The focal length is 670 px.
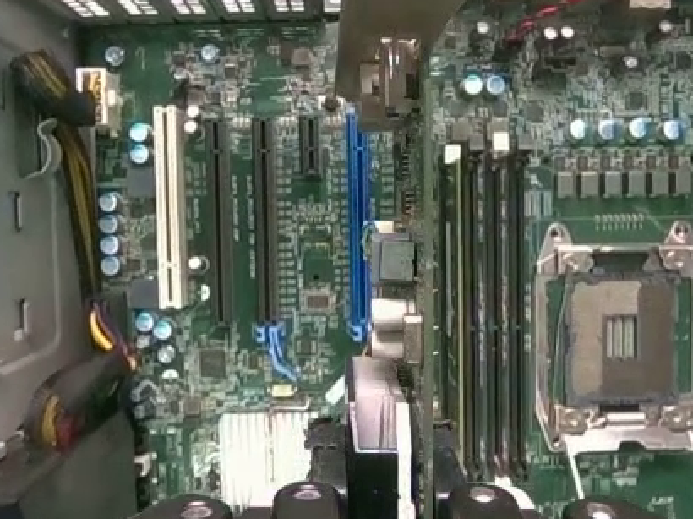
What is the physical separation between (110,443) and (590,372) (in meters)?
0.205

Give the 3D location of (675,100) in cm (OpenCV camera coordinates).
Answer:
(14.6, -7.1, 29.3)

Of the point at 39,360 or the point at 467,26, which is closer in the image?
the point at 39,360

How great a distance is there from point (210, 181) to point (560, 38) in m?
0.164

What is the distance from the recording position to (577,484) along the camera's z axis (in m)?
0.274

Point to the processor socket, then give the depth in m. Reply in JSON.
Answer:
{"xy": [617, 342], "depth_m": 0.298}

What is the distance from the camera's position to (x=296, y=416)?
0.968 feet

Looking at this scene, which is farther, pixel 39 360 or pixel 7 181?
pixel 39 360

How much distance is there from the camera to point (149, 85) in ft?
0.949

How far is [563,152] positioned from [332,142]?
0.102m

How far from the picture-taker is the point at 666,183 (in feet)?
0.948

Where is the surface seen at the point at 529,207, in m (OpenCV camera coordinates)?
(0.081, -0.023, 0.295)

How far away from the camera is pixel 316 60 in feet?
0.952

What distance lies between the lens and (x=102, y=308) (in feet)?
0.882

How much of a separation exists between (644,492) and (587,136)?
164mm

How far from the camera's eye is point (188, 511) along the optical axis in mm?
103

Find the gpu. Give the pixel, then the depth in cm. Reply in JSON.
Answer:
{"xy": [382, 418], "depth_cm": 13.4}

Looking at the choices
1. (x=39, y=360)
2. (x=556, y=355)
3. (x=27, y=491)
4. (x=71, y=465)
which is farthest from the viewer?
(x=556, y=355)

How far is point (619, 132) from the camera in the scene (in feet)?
0.961

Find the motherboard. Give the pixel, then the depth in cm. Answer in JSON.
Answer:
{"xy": [310, 259], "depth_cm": 29.5}
